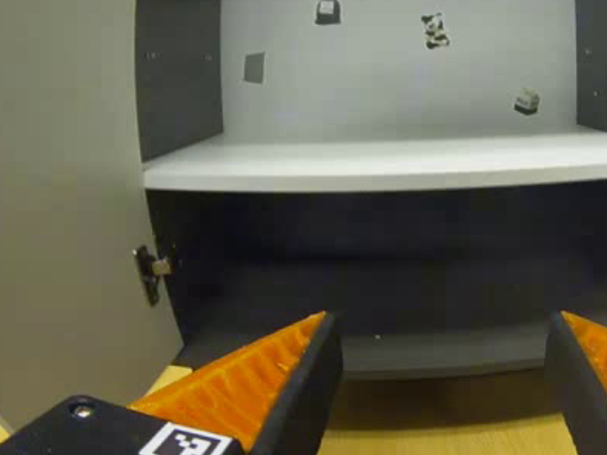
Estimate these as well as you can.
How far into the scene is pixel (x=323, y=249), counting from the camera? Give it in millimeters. About 680 mm from the camera.
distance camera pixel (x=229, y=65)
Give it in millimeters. It's roughly 632 mm from the lens.
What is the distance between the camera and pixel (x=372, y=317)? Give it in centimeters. About 51.4 cm from the camera.
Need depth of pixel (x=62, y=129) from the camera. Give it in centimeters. Somewhere near 29.8 cm.
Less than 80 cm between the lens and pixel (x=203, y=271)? Yes
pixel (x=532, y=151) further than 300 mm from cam Yes
